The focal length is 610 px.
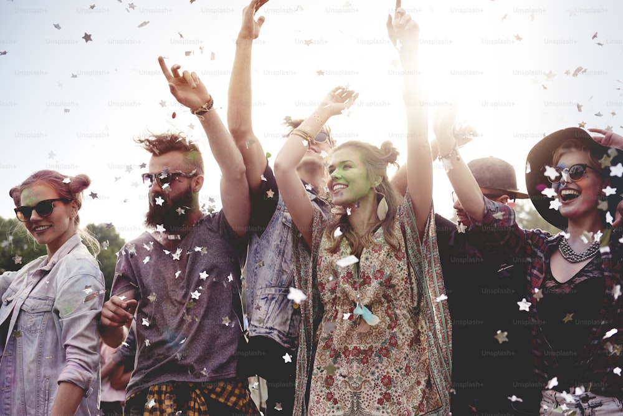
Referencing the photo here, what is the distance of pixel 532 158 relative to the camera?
3.85 metres

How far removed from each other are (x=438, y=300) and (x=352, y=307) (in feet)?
1.52

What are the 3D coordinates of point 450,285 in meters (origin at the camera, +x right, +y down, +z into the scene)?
(0.85, 0.47, 3.74)

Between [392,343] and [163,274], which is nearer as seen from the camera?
[392,343]

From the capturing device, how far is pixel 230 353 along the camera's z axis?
3.50 m

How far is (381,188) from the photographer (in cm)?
361

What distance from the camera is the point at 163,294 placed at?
371cm

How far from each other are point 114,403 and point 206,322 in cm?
252

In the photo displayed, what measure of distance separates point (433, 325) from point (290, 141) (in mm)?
1288

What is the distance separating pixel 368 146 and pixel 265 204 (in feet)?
2.33

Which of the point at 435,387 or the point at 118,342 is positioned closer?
the point at 435,387

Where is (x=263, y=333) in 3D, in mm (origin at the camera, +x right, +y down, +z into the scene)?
(-269, 702, 3418)

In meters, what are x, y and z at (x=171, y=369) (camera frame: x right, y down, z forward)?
(-0.80, 0.92, 3.49)

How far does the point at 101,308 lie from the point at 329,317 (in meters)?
1.51

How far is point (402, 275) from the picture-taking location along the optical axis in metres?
3.30

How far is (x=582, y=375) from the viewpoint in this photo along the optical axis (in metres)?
3.24

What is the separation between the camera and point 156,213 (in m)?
3.89

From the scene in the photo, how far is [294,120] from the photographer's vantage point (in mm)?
4398

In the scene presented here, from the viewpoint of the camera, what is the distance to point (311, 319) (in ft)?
11.1

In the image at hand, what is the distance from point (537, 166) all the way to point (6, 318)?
3602 millimetres

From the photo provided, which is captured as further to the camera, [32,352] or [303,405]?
[32,352]
